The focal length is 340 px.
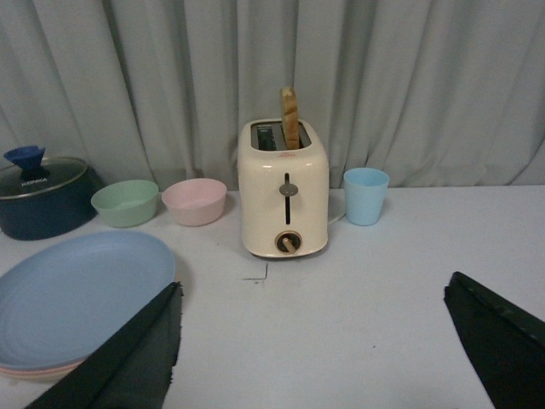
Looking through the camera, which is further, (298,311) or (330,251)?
(330,251)

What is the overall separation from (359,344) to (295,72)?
16.88 inches

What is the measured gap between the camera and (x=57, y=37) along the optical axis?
541 mm

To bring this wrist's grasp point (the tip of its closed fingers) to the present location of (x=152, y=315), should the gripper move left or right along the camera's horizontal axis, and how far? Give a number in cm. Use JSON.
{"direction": "left", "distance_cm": 3.8}

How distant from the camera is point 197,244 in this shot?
56.7 centimetres

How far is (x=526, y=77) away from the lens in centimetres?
58.3

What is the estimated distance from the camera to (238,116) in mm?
622

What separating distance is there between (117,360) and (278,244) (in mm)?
418

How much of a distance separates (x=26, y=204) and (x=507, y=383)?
66.8 cm

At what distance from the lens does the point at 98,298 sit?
1.500 feet

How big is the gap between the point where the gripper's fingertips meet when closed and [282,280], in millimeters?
388

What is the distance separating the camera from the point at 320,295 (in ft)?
1.48

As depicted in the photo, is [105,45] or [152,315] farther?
[105,45]

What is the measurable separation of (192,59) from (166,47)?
0.05 m

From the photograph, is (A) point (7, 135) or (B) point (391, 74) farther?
(A) point (7, 135)

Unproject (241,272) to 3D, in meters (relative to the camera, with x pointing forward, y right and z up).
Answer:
(0.500, -0.046, -0.094)

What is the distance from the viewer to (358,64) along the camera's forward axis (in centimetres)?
57.9

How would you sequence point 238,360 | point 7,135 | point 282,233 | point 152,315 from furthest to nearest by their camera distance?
1. point 7,135
2. point 282,233
3. point 238,360
4. point 152,315

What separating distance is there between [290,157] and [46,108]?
0.48 m

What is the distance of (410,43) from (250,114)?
0.935 feet

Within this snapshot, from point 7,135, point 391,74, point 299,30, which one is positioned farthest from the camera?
point 7,135

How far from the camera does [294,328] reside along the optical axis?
1.329 feet

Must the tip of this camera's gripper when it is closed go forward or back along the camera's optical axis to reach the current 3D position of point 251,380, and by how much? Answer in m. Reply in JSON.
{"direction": "forward", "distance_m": 0.249}

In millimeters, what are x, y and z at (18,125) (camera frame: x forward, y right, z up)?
(632, -479, 156)

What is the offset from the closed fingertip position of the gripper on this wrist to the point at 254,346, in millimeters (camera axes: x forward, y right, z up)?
(285, -29, -135)

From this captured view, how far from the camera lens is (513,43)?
0.55m

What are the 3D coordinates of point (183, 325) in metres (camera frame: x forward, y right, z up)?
(0.416, -0.110, -0.143)
